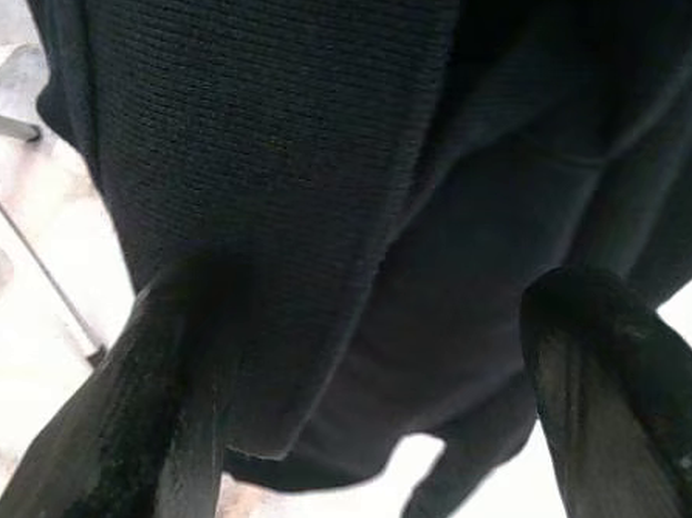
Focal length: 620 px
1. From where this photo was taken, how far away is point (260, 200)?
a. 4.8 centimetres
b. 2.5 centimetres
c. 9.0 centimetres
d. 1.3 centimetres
c. 9.0 centimetres
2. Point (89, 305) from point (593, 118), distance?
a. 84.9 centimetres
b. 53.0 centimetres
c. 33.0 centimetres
a. 84.9 centimetres
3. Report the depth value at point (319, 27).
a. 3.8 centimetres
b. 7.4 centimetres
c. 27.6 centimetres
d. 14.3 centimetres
b. 7.4 centimetres
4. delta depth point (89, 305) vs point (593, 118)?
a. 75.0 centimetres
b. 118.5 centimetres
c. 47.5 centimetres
a. 75.0 centimetres
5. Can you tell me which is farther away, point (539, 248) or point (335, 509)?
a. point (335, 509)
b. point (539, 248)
a. point (335, 509)
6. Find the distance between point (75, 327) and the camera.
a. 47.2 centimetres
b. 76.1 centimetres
b. 76.1 centimetres
